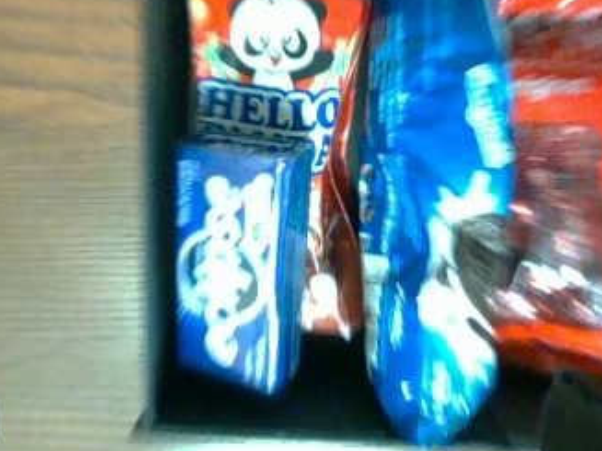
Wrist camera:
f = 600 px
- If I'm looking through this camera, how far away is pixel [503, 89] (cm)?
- 18.8 cm, roughly.
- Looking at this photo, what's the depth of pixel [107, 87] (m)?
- It's about 0.243 m away.
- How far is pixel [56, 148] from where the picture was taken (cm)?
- 24.8 cm.
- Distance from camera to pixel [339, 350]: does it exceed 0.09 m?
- Yep
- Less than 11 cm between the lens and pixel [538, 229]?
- Nope
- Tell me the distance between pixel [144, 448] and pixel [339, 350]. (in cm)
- About 12.0 cm apart.
